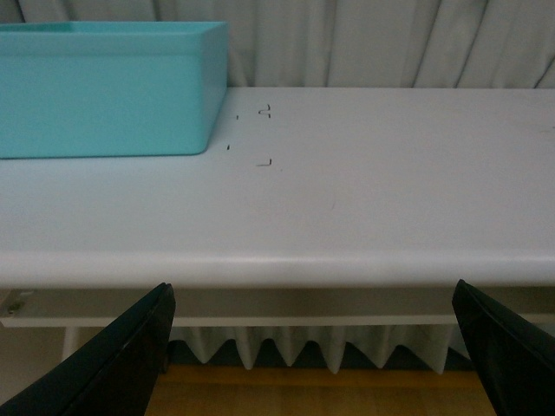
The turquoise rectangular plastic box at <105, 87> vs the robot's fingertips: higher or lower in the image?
Higher
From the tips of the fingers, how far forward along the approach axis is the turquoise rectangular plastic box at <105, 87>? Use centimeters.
25.1
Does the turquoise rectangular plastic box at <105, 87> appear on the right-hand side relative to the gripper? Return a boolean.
False
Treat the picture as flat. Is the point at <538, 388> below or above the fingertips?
Below
